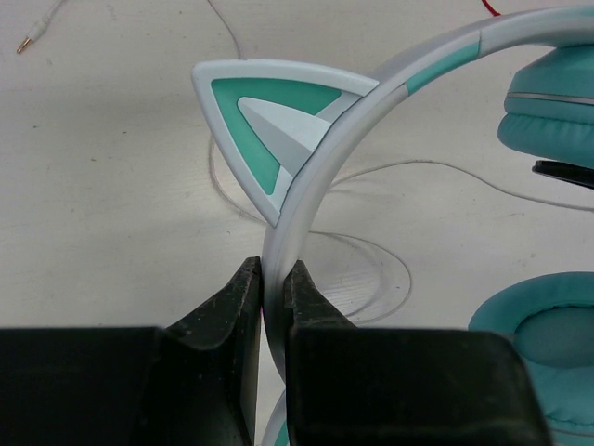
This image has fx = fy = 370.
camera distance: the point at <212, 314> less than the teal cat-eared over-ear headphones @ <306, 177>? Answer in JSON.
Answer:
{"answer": true}
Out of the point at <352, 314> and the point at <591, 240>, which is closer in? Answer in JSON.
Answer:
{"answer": "point at <352, 314>"}
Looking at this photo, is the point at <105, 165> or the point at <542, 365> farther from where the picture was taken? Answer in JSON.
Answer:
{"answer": "point at <105, 165>"}
